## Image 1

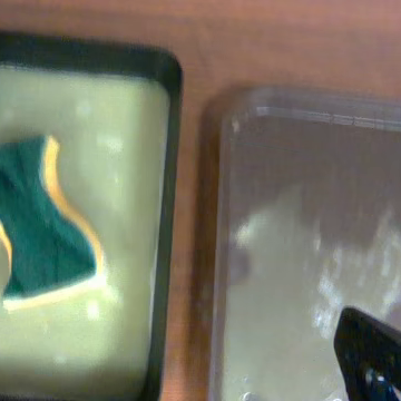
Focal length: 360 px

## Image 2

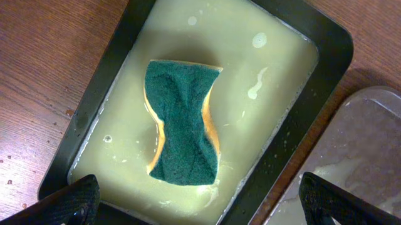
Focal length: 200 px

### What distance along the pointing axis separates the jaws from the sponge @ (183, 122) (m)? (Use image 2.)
About 0.090 m

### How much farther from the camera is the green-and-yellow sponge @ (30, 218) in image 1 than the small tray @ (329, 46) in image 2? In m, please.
0.050 m

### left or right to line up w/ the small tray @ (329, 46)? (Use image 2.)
Right

